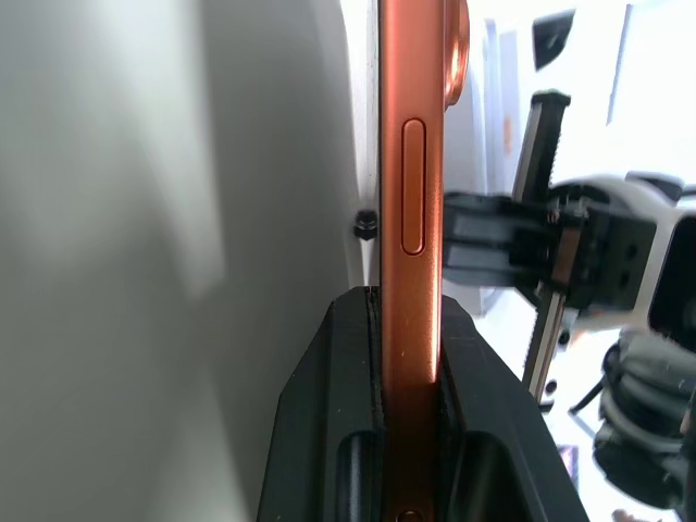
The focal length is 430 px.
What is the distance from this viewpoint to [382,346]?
6.4 centimetres

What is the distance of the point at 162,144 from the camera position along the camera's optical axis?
75 mm

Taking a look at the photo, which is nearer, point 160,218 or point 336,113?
point 160,218

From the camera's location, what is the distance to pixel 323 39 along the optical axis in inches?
4.64

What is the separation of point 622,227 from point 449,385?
11.4cm

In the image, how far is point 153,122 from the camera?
74mm

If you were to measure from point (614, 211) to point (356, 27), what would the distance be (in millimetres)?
107

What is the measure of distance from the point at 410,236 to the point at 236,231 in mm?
41

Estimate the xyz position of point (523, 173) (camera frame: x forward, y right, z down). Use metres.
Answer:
(0.178, 0.073, -0.038)

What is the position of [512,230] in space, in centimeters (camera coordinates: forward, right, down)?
(15.0, 5.8, -1.2)

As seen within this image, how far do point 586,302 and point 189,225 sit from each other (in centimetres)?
13.4

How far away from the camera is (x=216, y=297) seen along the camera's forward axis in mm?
84

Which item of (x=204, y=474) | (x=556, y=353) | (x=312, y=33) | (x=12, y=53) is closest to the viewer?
(x=12, y=53)

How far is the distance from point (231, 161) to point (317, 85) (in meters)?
0.041

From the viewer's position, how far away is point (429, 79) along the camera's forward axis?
0.062 meters

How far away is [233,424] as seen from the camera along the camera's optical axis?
85 millimetres

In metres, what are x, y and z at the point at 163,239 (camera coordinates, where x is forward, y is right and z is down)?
(0.075, -0.033, -0.004)

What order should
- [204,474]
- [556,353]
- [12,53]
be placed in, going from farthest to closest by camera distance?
[556,353] > [204,474] > [12,53]

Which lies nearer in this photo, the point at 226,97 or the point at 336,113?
the point at 226,97

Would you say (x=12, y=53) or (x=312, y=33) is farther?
(x=312, y=33)

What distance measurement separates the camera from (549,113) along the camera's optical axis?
168 millimetres

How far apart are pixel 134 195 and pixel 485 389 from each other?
64 millimetres

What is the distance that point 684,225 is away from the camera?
5.53 inches
